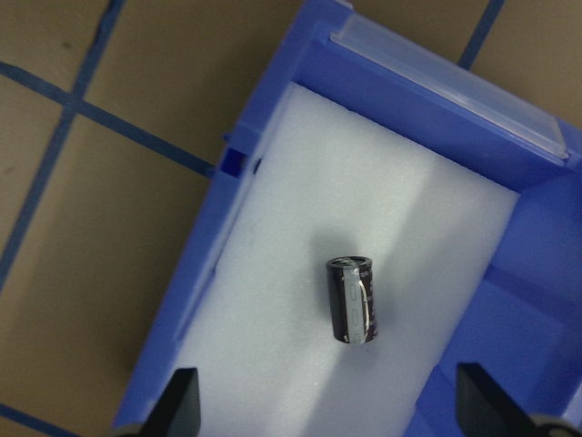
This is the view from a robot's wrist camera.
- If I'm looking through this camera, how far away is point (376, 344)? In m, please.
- about 0.314m
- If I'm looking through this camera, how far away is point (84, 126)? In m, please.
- about 0.283m
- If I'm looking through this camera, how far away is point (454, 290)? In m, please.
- about 0.312m
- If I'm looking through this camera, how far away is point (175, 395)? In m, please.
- about 0.125m
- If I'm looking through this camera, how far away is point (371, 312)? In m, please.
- about 0.284m
